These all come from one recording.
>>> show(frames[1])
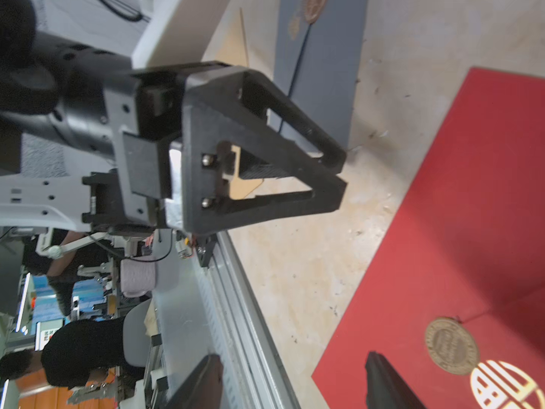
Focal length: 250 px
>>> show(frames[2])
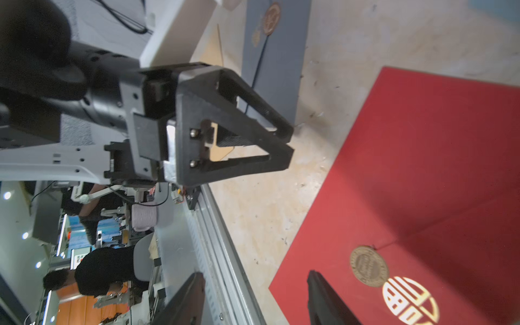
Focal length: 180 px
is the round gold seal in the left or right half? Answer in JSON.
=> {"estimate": "right"}
